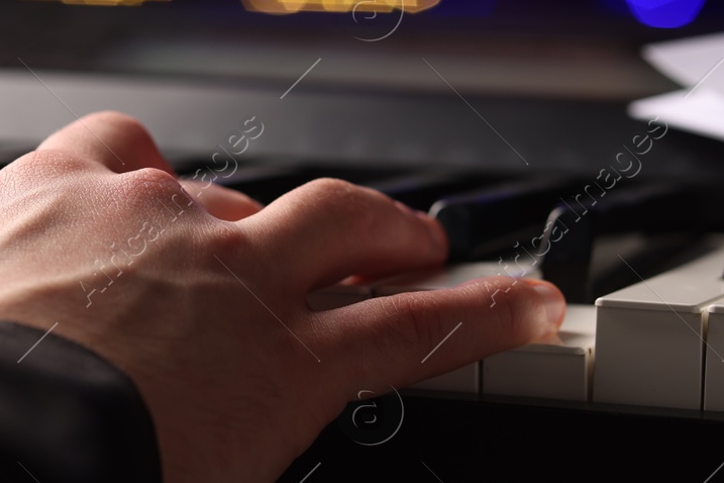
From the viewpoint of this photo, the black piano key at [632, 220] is 43.9 cm away.
